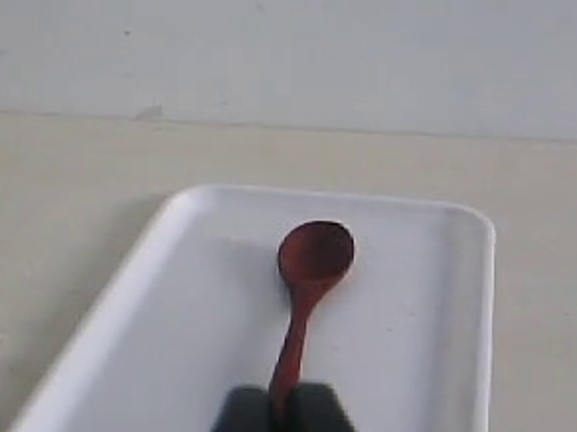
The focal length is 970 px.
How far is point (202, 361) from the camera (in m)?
0.47
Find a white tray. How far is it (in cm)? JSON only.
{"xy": [186, 324], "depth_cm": 49.2}
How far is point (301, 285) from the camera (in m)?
0.51
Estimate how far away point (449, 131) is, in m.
0.69
